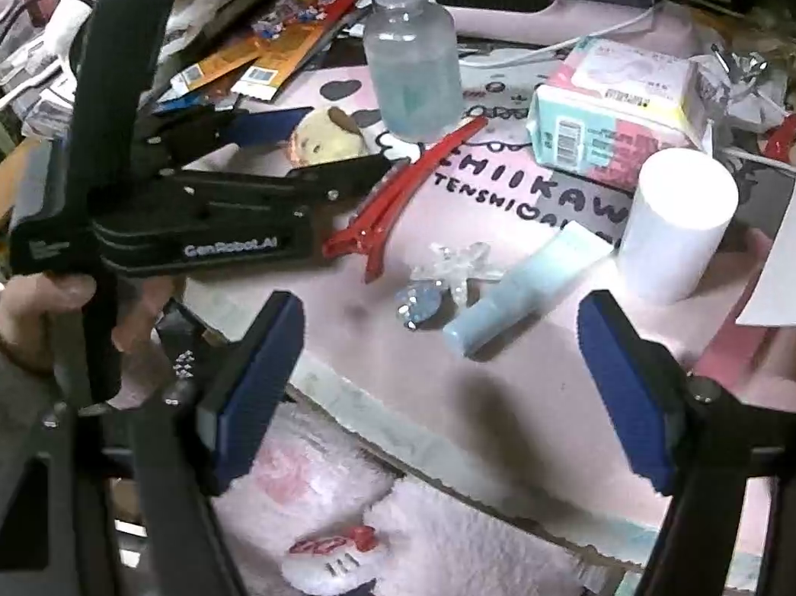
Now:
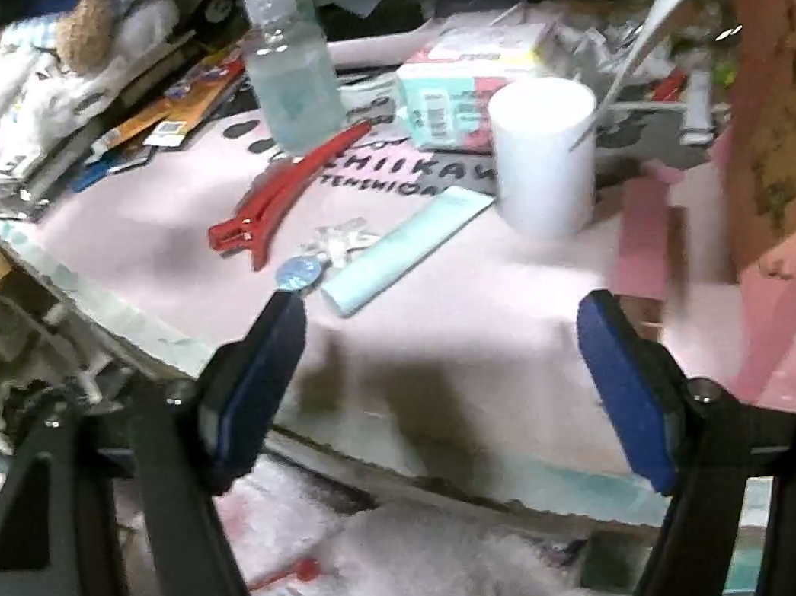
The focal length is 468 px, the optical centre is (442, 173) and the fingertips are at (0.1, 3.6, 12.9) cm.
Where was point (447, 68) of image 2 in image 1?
[591, 101]
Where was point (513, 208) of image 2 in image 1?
[631, 265]
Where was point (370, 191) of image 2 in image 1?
[487, 206]
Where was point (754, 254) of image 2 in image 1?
out of view
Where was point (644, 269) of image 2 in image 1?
[728, 364]
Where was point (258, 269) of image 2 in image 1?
[369, 282]
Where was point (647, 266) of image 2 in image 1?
[731, 363]
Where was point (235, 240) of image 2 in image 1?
[347, 248]
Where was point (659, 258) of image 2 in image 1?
[744, 360]
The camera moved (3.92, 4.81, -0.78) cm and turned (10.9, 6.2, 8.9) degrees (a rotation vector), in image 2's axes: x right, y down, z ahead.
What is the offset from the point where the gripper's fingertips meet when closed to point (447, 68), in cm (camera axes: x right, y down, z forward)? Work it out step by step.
In image 1: (591, 101)
Lens distortion: small
With the camera's turn undone = (591, 101) rotated by (-10.9, -6.2, -8.9) degrees = (530, 174)
Parallax in y = 174 − 68 = 106 px
Pixels from centre = 174 − 173 = 1 px
Depth = (focal length × move down − pixels from centre × move ahead) / parallax = (468 × 4.81 − 1 × (-0.78)) / 106 = (2251.08 − (-0.78)) / 106 = 2251.86 / 106 = 21.2 cm
Right of the camera = (x − centre x) × depth / focal length = (447 − 442) × 21.2 / 468 = 0.2 cm
Down from the camera = (y − centre y) × depth / focal length = (68 − 173) × 21.2 / 468 = -4.8 cm
From the fingertips = (right, down, depth) − fingertips = (0.2, -4.8, 21.2) − (0.1, 3.6, 12.9) = (0.1, -8.4, 8.3) cm
Between the fingers? no
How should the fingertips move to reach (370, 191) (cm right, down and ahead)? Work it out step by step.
In image 1: (487, 206)
Lens distortion: small
With the camera's turn undone = (487, 206) rotated by (-10.9, -6.2, -8.9) degrees = (449, 293)
Parallax in y = 293 − 191 = 102 px
Pixels from centre = 293 − 173 = 120 px
Depth = (focal length × move down − pixels from centre × move ahead) / parallax = (468 × 4.81 − 120 × (-0.78)) / 102 = (2251.08 − (-93.6)) / 102 = 2344.68 / 102 = 23.0 cm
Right of the camera = (x − centre x) × depth / focal length = (370 − 442) × 23.0 / 468 = -3.5 cm
Down from the camera = (y − centre y) × depth / focal length = (191 − 173) × 23.0 / 468 = 0.9 cm
From the fingertips = (right, down, depth) − fingertips = (-3.5, 0.9, 23.0) − (0.1, 3.6, 12.9) = (-3.6, -2.7, 10.1) cm
Between the fingers? no
